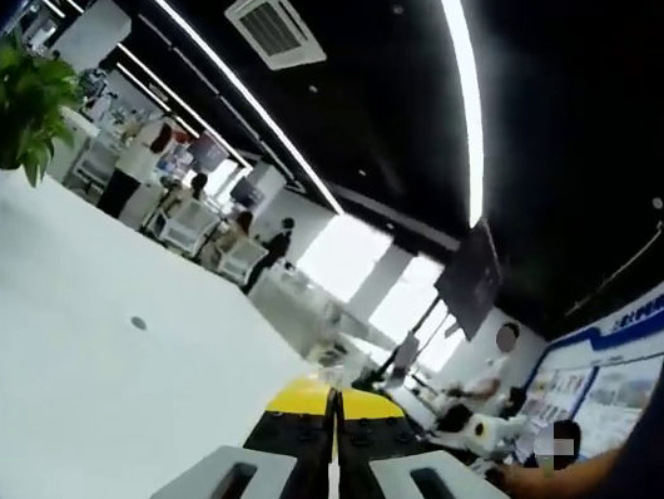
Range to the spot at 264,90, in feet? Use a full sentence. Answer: The camera sees the spot at 264,90 at a depth of 10.7 ft.
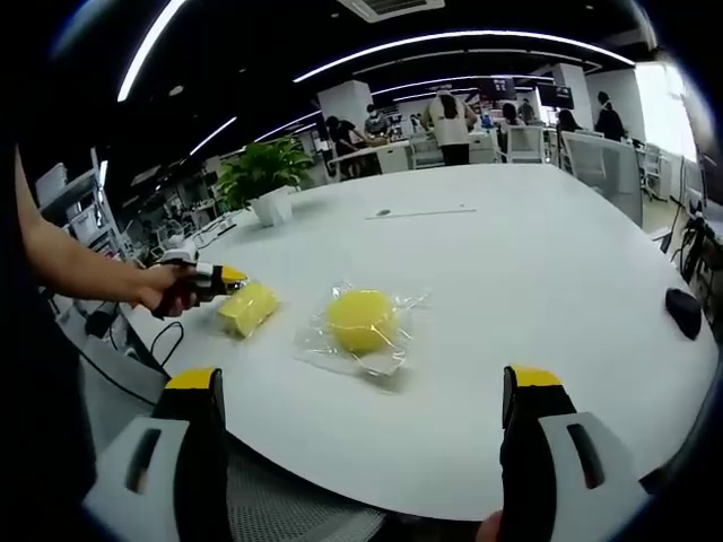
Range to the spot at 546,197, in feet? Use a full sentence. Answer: The camera sees the spot at 546,197 at a depth of 1.6 ft.
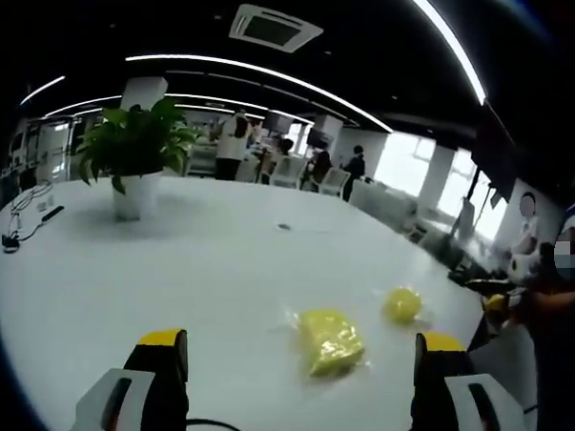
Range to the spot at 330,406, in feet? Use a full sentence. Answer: The camera sees the spot at 330,406 at a depth of 0.5 ft.
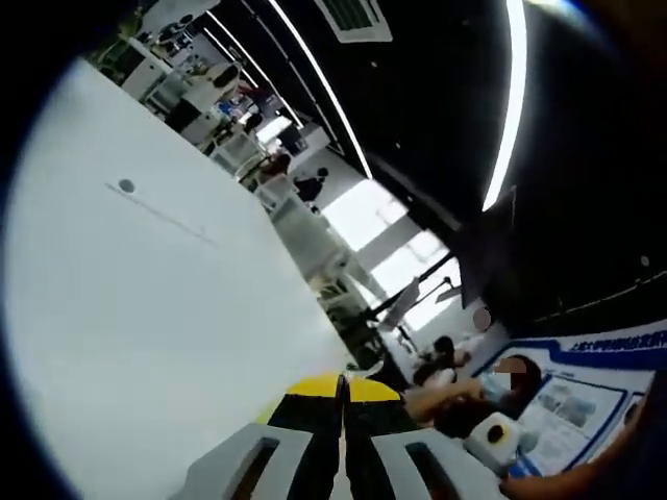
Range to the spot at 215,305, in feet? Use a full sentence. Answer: The camera sees the spot at 215,305 at a depth of 1.0 ft.
